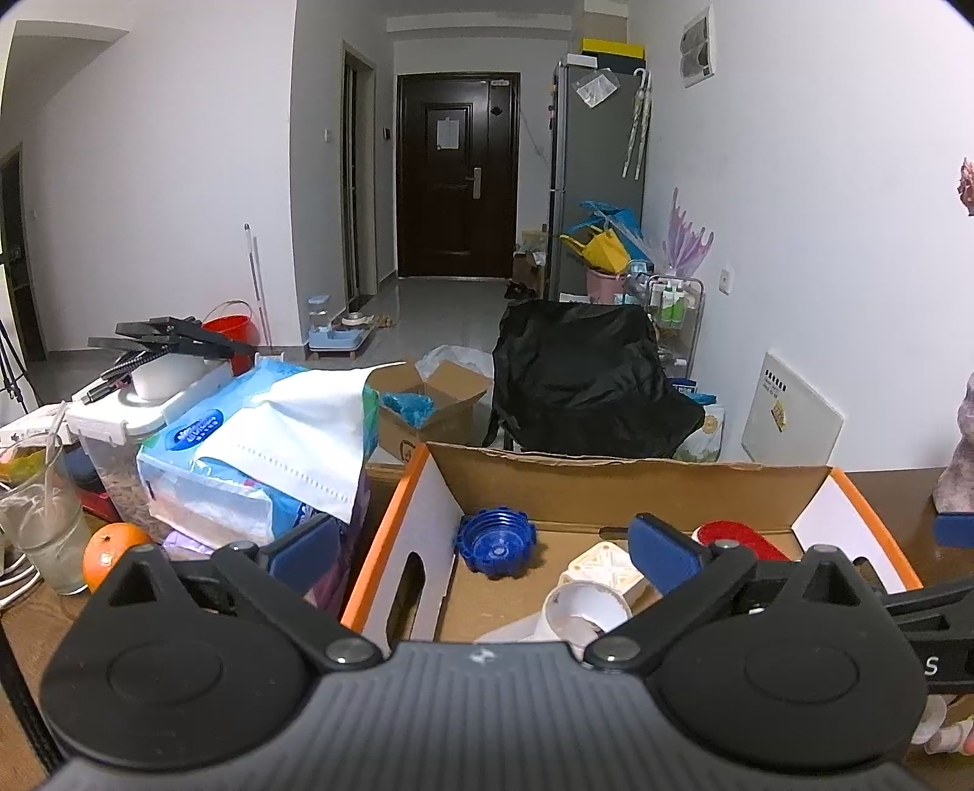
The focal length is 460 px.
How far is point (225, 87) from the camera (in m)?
1.73
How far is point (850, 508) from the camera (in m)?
0.25
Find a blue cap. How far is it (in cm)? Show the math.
Position in the image: (497, 543)
Edge pixels: (458, 531), (533, 553)
Apparent span = sqrt((533 - 458)^2 + (553 - 531)^2) = 78 px
Actual span ≈ 5.3 cm
Distance = focal length * actual span / apparent span = 460 * 5.3 / 78 = 31.3 cm
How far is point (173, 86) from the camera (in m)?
1.67
